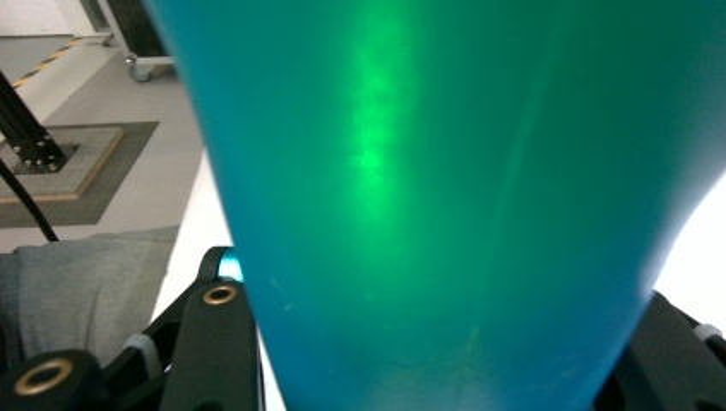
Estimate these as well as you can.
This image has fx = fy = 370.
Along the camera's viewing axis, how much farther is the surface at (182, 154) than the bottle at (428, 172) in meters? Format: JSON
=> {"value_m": 1.437}
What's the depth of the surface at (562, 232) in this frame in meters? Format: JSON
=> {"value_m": 0.045}
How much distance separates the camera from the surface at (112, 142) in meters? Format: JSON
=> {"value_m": 1.528}
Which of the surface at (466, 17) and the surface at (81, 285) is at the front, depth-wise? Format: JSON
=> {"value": "surface at (466, 17)"}
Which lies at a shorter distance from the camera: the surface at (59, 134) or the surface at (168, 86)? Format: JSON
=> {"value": "surface at (59, 134)"}
